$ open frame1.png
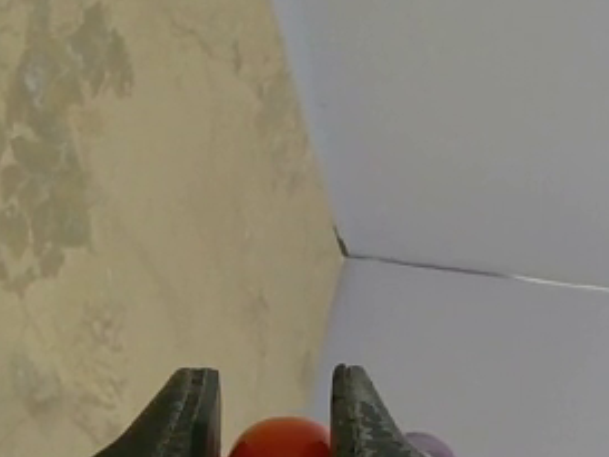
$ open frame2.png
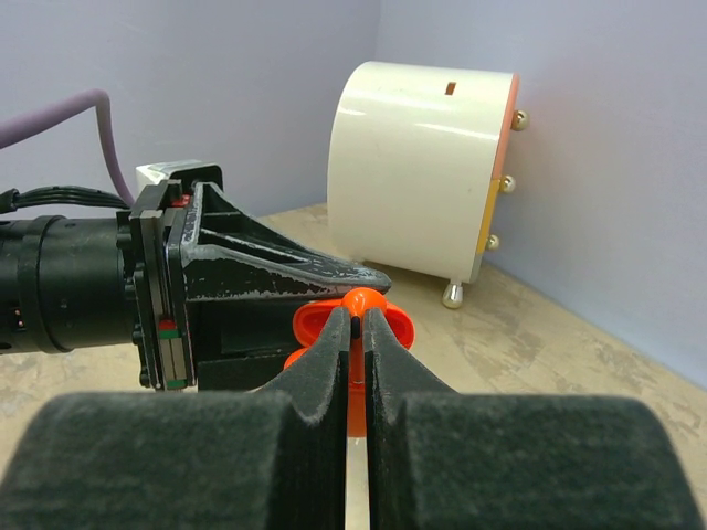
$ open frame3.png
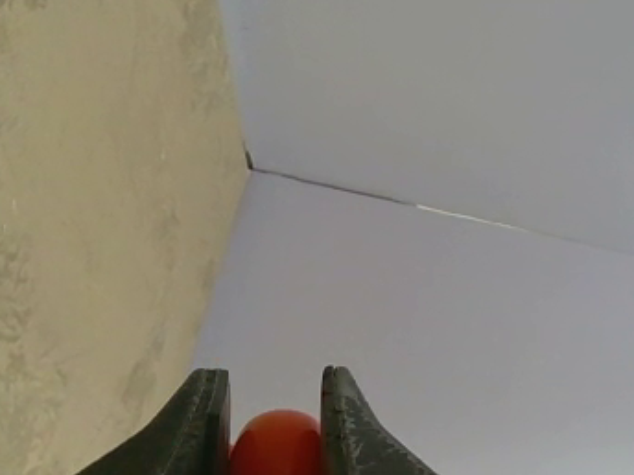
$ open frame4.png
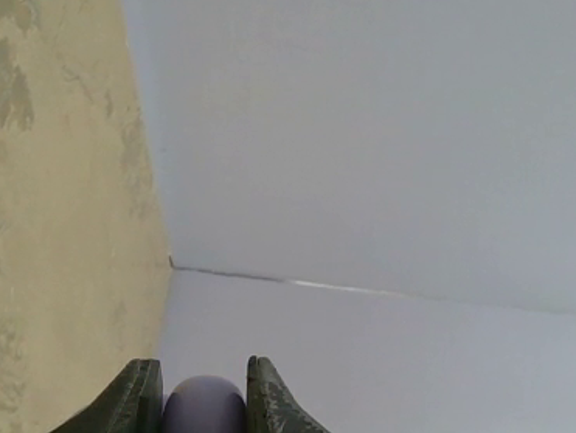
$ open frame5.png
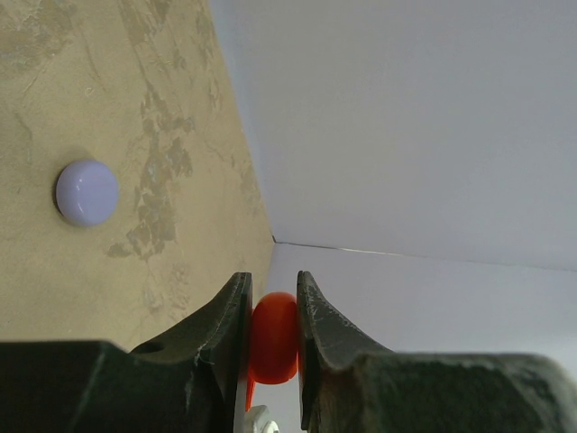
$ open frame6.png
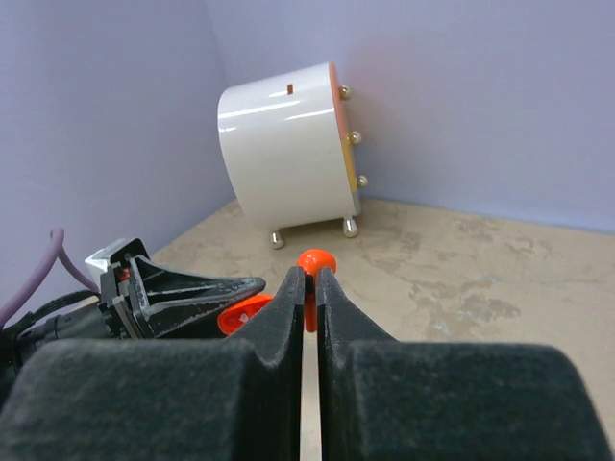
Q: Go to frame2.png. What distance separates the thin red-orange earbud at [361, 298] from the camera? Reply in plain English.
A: About 6 inches from the camera.
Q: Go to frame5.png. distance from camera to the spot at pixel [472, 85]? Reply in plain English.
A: It's roughly 20 inches from the lens.
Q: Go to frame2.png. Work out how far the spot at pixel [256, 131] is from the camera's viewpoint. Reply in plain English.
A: Approximately 26 inches.
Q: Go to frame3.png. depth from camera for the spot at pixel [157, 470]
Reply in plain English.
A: Roughly 3 inches from the viewpoint.
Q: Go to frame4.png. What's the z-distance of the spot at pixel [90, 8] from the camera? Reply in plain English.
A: It's about 17 inches away.
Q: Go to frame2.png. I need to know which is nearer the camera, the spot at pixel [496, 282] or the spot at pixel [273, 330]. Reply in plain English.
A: It looks like the spot at pixel [273, 330] is nearer.
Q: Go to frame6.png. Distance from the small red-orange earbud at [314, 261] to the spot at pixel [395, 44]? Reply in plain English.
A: Roughly 21 inches.
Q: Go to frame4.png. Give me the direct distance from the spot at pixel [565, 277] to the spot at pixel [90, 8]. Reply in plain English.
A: approx 28 inches
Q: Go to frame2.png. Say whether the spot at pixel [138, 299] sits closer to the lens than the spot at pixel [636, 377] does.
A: Yes
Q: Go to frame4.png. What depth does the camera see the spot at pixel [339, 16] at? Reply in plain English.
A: The depth is 21 inches.
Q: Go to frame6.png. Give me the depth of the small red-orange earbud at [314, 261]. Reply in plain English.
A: Close to 6 inches.
